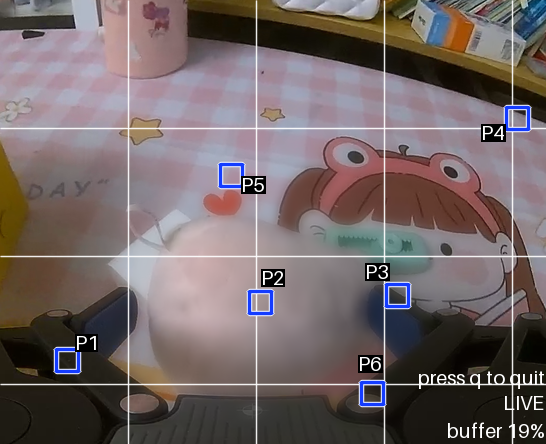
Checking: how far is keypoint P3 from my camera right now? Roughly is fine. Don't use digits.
thirteen centimetres
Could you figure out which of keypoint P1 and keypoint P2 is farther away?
keypoint P2
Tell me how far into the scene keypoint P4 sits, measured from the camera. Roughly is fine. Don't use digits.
forty centimetres
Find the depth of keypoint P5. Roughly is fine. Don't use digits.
twenty-seven centimetres
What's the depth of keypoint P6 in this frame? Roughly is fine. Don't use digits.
seven centimetres
